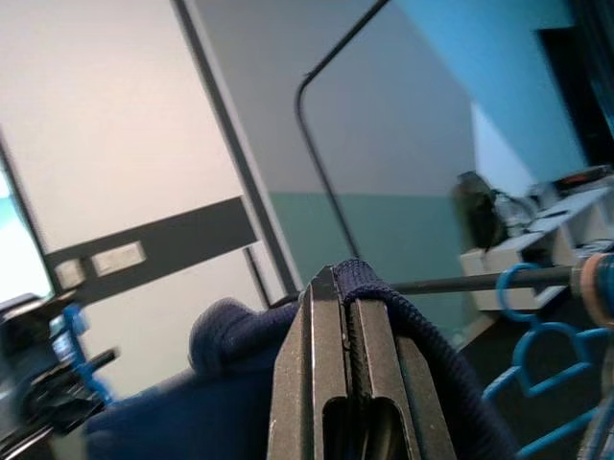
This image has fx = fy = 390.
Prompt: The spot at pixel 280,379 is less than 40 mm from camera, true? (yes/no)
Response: no

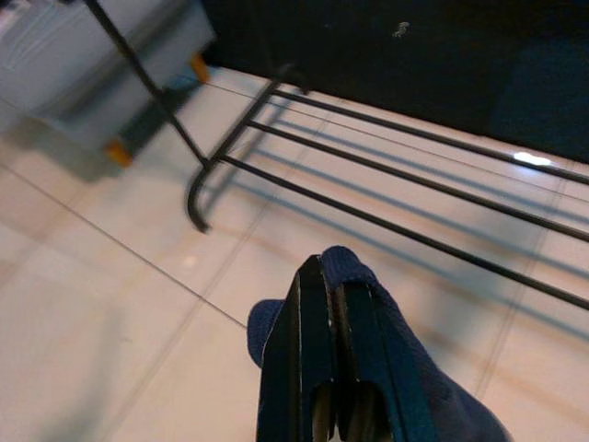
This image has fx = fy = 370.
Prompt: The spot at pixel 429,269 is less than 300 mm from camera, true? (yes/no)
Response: no

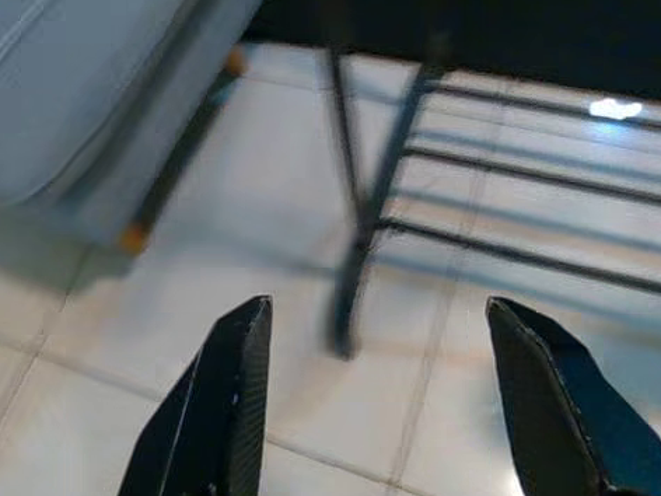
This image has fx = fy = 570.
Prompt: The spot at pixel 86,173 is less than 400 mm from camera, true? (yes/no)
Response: no

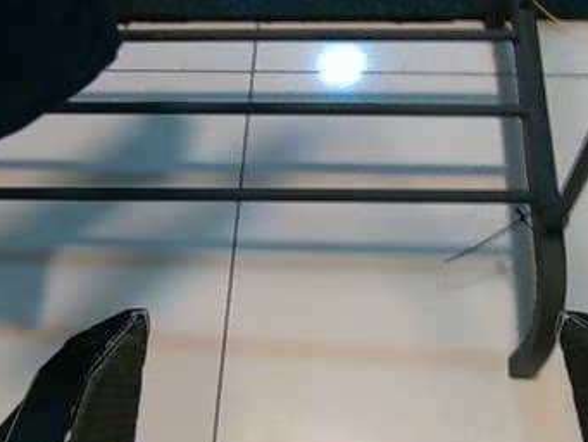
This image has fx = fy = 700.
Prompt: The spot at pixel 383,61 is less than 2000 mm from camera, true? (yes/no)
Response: yes

